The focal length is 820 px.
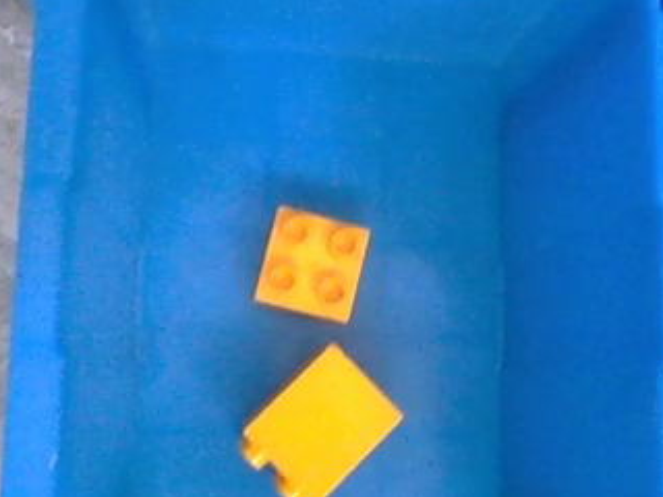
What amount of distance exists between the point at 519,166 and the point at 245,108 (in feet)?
0.320

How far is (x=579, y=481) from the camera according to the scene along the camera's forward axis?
8.73 inches

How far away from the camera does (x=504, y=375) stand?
0.283 m

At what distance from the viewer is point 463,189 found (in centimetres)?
29.5

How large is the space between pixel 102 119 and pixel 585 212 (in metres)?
0.132

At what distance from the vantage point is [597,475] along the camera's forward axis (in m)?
0.211

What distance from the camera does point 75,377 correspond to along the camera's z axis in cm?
18.1

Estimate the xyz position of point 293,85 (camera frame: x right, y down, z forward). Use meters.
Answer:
(-0.014, -0.058, 0.292)

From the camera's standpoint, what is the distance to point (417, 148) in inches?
11.61

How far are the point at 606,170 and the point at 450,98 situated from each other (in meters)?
0.095

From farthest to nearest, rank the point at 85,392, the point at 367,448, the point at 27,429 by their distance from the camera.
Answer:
the point at 367,448 > the point at 85,392 > the point at 27,429

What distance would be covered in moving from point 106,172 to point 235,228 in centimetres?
7.7

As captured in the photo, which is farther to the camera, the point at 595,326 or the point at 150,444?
the point at 150,444

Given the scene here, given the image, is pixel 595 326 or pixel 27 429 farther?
pixel 595 326

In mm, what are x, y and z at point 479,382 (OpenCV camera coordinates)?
(52, 47, 286)

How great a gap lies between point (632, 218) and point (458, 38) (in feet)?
0.349

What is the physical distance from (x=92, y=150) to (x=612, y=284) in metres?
0.134

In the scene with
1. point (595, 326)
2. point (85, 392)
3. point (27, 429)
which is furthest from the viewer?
point (595, 326)

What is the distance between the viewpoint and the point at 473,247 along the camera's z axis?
0.960 feet

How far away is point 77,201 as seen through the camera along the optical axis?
7.08 inches

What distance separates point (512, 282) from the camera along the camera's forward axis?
0.283 meters

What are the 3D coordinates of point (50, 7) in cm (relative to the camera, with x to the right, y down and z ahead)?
(-6.1, -5.2, 17.7)

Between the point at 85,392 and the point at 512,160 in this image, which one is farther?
the point at 512,160
